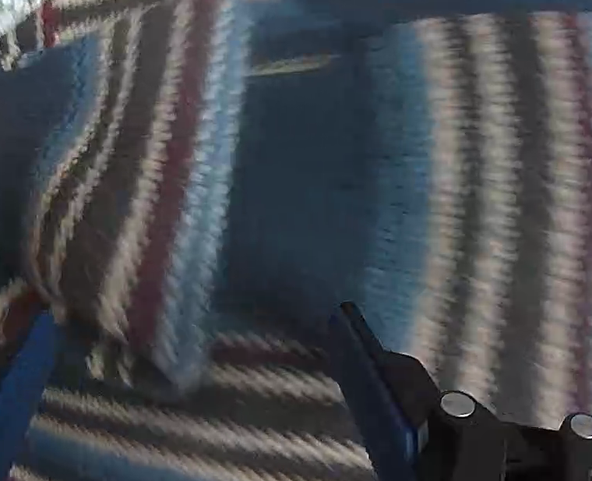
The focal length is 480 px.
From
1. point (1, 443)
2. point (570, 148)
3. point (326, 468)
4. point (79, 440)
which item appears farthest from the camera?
point (79, 440)

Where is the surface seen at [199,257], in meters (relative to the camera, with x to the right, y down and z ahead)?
(-0.036, 0.007, 0.179)

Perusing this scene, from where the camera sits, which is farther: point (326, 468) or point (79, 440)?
point (79, 440)

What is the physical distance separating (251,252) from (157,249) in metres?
0.036

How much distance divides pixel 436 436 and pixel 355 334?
1.30 inches

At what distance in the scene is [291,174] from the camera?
0.175m

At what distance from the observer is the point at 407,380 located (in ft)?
0.298

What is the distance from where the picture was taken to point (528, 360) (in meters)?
0.142

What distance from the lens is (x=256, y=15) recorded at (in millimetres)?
182

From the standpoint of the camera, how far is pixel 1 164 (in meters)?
0.211

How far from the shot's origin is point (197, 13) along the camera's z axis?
186mm

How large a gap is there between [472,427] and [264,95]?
0.142 m

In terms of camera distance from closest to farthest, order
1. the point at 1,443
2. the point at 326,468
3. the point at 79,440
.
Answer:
the point at 1,443 → the point at 326,468 → the point at 79,440

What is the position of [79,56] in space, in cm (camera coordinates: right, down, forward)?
(-10.6, -9.1, 20.7)

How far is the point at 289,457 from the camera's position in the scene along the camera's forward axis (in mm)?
174

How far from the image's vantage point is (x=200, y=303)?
181mm

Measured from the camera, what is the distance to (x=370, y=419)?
0.092 meters

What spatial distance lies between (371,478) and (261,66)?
16.5 cm

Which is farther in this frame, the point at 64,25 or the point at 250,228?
the point at 64,25

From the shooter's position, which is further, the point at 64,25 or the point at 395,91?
the point at 64,25

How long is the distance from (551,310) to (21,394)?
0.151m

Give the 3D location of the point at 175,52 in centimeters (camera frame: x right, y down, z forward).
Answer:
(-4.9, -8.0, 18.7)

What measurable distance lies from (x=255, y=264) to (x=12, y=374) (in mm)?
110
